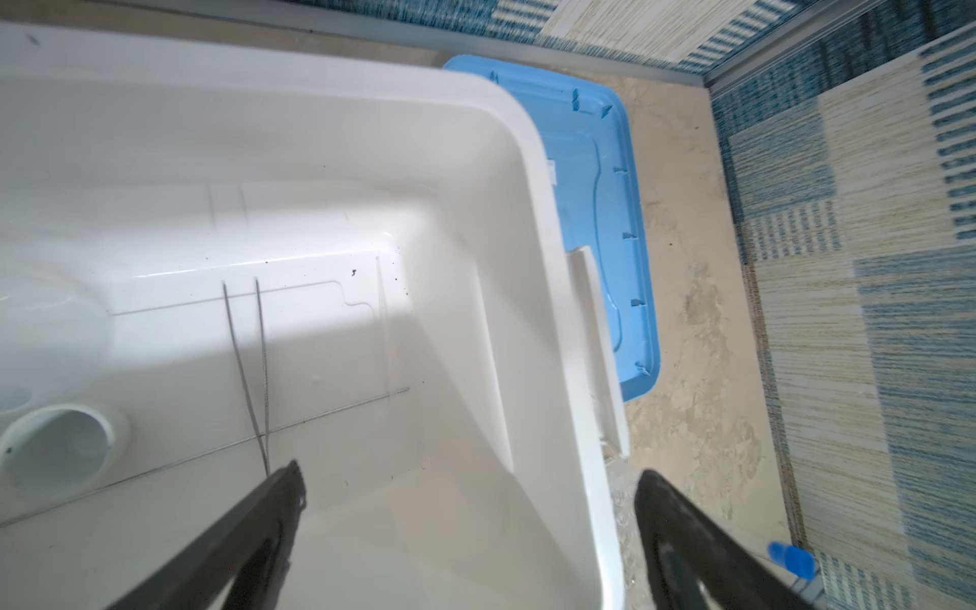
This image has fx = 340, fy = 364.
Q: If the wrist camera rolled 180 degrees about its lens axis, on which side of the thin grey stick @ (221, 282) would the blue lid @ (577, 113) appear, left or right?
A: left
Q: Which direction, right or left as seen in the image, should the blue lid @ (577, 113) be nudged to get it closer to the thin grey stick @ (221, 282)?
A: left
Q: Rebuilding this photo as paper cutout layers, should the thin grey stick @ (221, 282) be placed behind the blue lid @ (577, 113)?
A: no
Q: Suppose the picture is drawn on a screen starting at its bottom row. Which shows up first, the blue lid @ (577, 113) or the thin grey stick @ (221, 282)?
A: the thin grey stick
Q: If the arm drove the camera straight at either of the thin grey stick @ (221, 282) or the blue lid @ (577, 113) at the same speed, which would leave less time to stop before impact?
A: the thin grey stick
